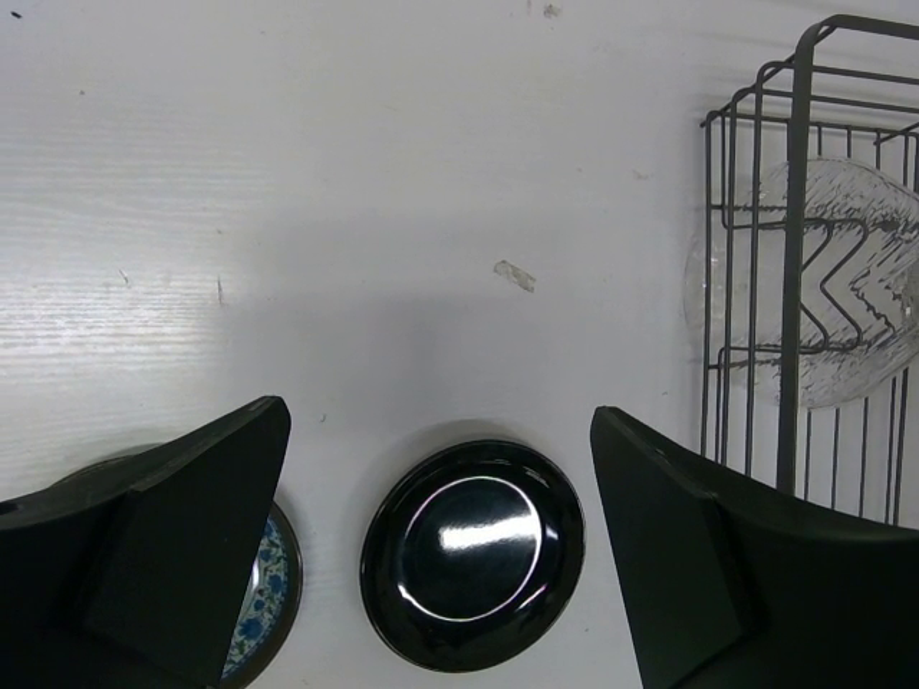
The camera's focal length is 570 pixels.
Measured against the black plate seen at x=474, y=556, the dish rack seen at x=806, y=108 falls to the right in the image.
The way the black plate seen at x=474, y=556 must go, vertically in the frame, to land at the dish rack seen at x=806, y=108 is up.
